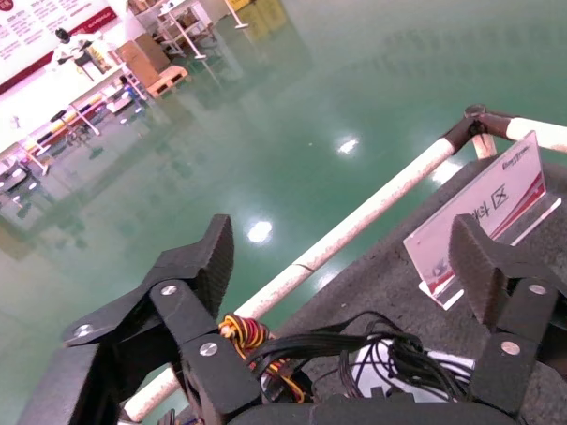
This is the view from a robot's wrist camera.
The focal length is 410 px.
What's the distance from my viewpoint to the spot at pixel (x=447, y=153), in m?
Around 0.599 meters
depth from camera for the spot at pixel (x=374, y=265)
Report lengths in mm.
Around 643 millimeters
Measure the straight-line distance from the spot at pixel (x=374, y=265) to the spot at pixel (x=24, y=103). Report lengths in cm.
Around 867.8 centimeters
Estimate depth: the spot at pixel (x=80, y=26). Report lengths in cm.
Around 796.0 centimeters
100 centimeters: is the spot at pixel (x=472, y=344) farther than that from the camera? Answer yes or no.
No
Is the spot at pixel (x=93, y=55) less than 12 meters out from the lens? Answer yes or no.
Yes
